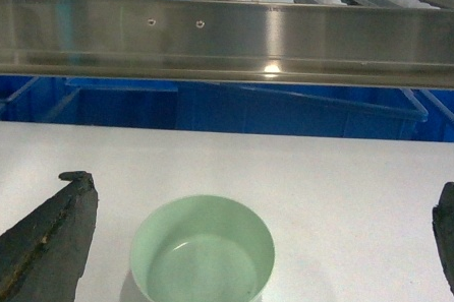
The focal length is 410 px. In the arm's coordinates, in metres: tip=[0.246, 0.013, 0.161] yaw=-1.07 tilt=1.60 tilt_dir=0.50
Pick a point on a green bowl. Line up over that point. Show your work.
Green bowl: at (202, 267)
Where the gripper would land: below the picture
Gap right in the picture ≈ -0.031 m
Gap up in the picture ≈ 0.171 m
Picture right, in the arm's axes = (cos(yaw), sin(yaw)) = (cos(-1.07), sin(-1.07)) = (0.480, -0.877)
Picture up, in the arm's axes = (-sin(yaw), cos(yaw)) = (0.877, 0.480)
Move = gap right × picture right + gap up × picture up = -0.031 × (0.480, -0.877) + 0.171 × (0.877, 0.480) = (0.135, 0.109) m
New position = tip + move = (0.246, 0.013) + (0.135, 0.109) = (0.381, 0.122) m
Distance to move = √(0.135² + 0.109²) = 0.174 m
Lined up to begin with (within 0.02 m)? 0.174 ≥ 0.02, so no
